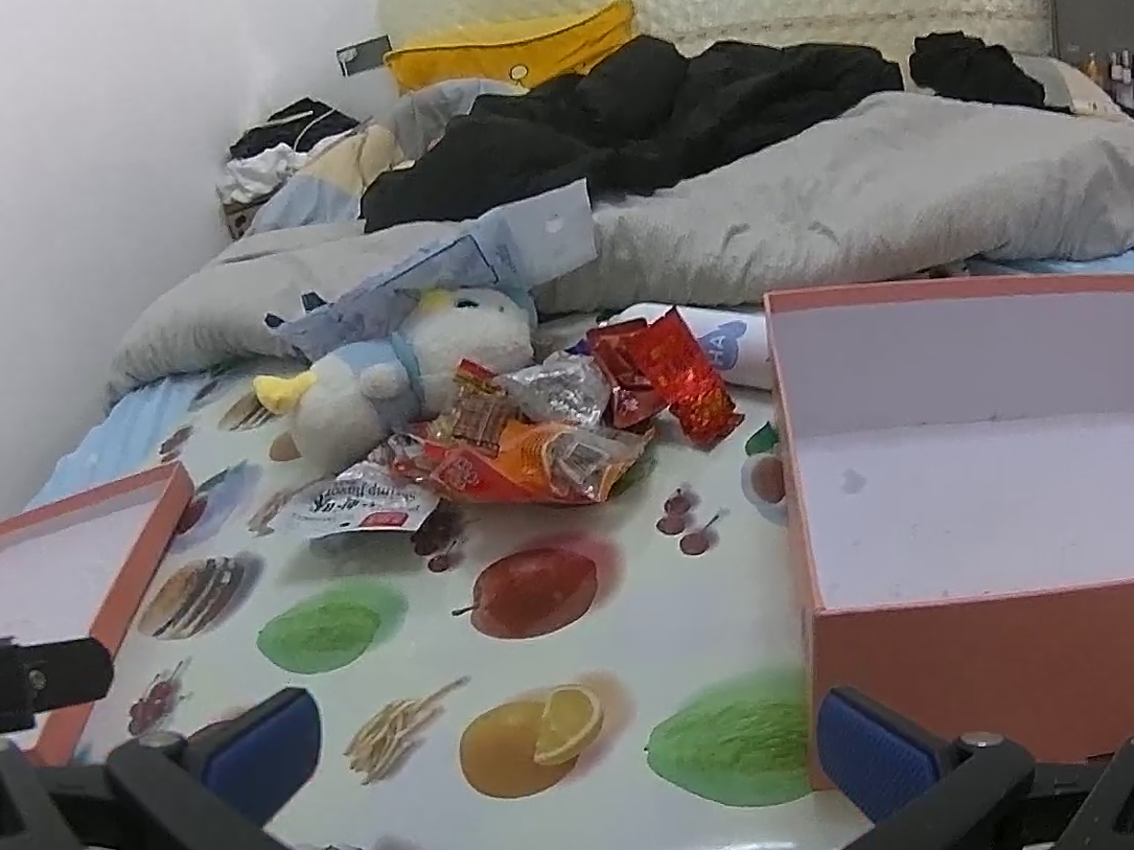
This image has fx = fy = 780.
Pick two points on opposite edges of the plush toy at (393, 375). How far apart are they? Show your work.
Actual span ≈ 22.9 cm
Opposite edges: (290, 427), (526, 309)
Span in the image = √((526 − 290)² + (427 − 309)²) = 264 px
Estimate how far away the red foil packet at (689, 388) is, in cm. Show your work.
Actual span ≈ 10.2 cm
Opposite edges: (647, 325), (723, 438)
Span in the image = √((723 − 647)² + (438 − 325)²) = 136 px
Depth = focal length × actual span ÷ span in the image = 780 × 10.2 ÷ 136 = 58.5 cm
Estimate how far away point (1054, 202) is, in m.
0.644
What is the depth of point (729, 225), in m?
0.746
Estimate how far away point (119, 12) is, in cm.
134.9
